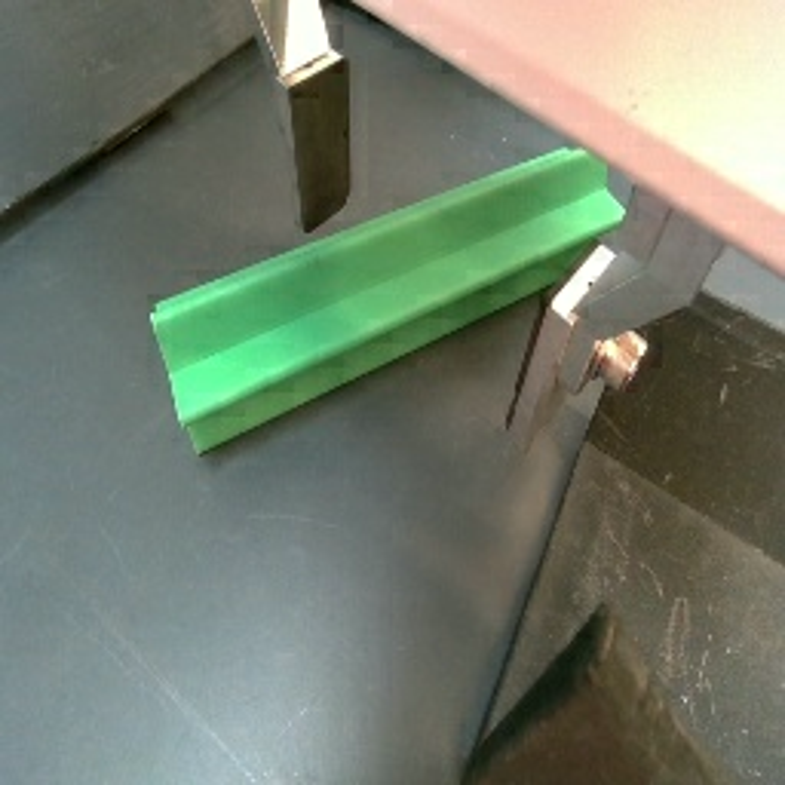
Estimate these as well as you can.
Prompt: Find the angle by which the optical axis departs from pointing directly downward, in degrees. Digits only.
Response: 38

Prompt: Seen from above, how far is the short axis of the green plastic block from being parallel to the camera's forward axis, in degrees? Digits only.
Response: 27

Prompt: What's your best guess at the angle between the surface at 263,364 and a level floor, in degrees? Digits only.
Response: 4

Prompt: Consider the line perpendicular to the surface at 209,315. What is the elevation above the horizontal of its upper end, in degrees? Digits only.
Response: 22

